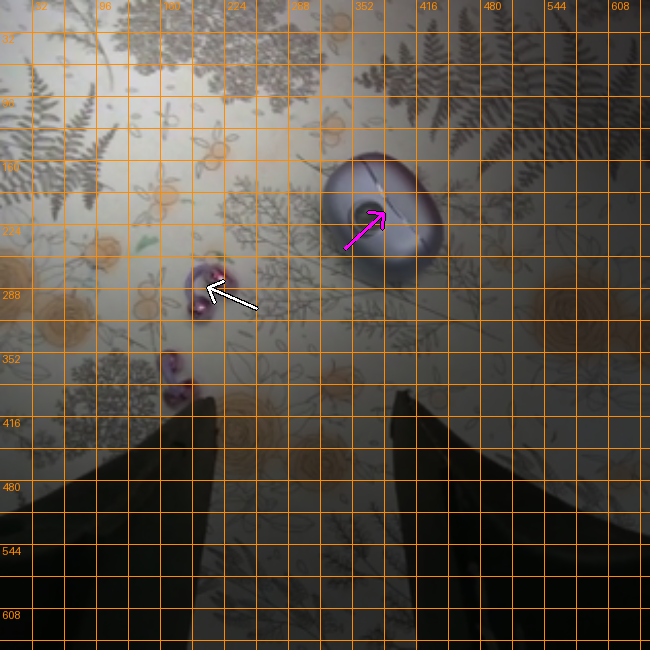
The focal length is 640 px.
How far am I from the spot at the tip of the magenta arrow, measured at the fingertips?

16.4cm.

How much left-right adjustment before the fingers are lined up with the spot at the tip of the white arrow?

5.0cm left.

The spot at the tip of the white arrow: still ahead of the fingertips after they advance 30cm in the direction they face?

No.

